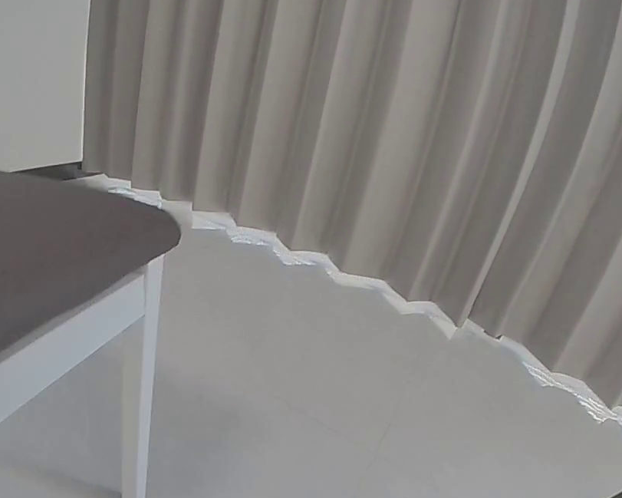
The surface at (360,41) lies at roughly 4.2 feet from the camera.
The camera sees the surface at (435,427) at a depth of 2.8 feet.
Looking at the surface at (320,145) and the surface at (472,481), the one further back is the surface at (320,145).
